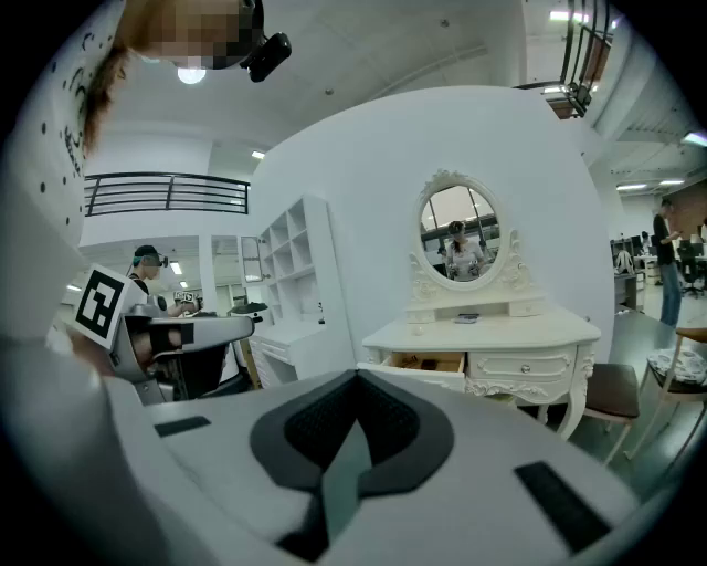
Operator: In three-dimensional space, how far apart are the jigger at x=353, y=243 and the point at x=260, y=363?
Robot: not in this picture
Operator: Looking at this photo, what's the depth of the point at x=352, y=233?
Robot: approximately 133.7 cm
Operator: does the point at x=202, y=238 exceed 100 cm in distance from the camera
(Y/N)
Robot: Y
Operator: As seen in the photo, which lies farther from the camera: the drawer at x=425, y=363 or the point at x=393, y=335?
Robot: the point at x=393, y=335
